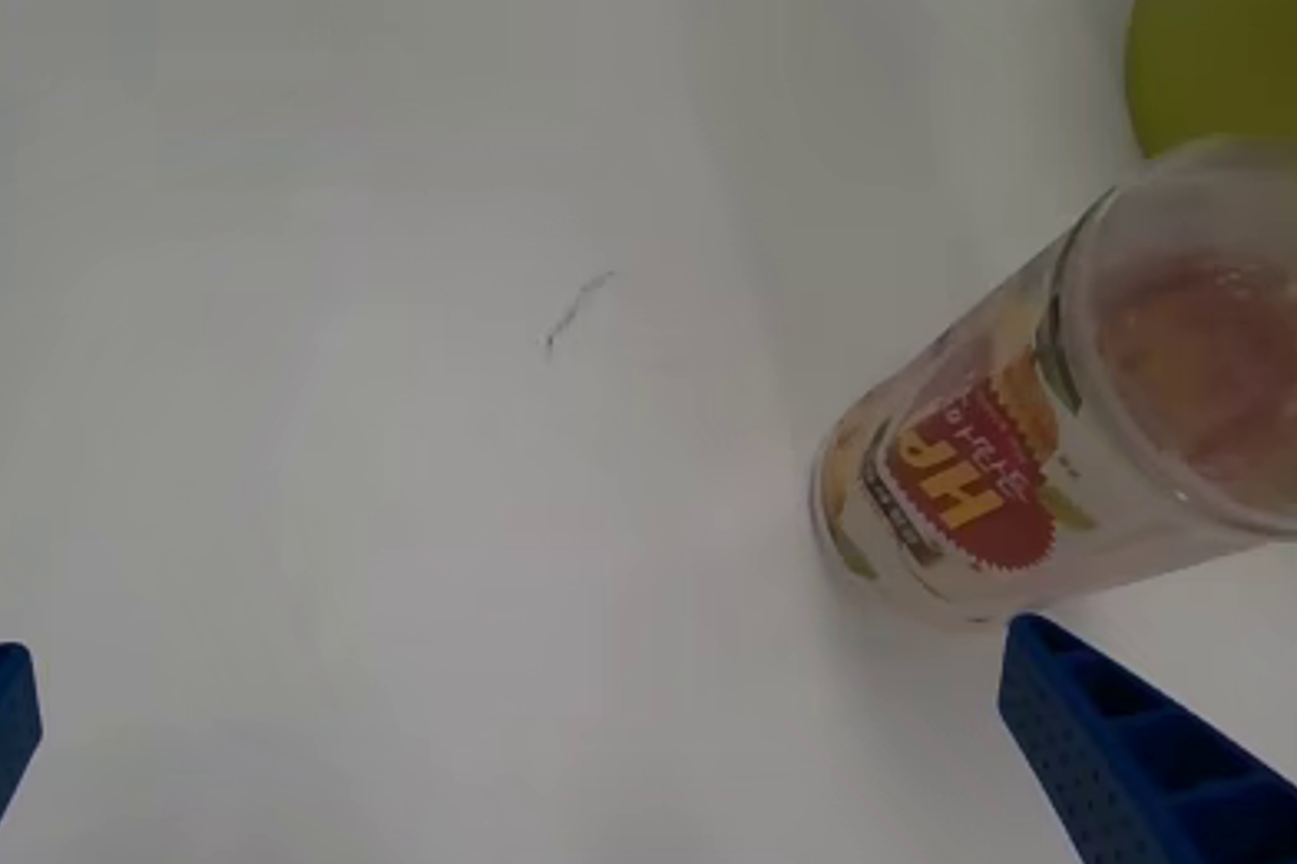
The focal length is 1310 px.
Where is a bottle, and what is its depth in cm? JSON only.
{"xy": [1172, 369], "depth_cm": 20.1}
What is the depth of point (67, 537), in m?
0.30
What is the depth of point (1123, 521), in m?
0.23
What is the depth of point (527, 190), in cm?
36.0
